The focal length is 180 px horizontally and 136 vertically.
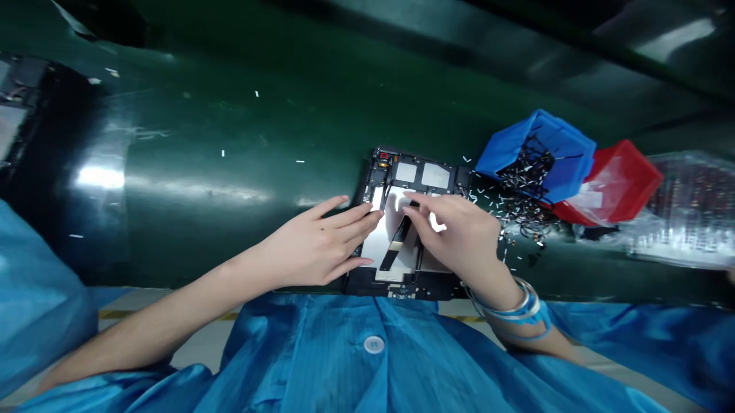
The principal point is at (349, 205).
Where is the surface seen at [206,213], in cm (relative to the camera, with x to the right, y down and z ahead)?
(-16.7, 1.3, 20.8)

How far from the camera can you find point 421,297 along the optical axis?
22.5 cm

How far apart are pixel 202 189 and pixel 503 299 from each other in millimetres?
361

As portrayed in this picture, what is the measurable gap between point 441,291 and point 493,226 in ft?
0.46

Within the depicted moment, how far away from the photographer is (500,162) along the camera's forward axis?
0.799ft

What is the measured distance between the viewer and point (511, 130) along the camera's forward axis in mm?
263

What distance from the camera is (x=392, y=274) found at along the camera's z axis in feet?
0.73

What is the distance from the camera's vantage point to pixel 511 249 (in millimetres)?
295

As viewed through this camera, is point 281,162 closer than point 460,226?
No

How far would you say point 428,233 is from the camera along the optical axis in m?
0.18

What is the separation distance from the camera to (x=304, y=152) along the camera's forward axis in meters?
0.24

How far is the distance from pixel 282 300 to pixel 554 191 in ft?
1.57

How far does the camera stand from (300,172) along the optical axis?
23.3 cm

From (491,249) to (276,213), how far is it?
235mm

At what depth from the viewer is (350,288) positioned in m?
0.21

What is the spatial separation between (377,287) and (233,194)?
0.23m

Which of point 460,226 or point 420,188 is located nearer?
point 460,226

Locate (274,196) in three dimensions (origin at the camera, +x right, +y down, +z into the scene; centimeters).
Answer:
(-9.5, -1.4, 22.4)

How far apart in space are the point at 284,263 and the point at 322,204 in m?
0.07

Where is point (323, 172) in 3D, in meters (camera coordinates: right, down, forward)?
(-0.036, -0.059, 0.241)
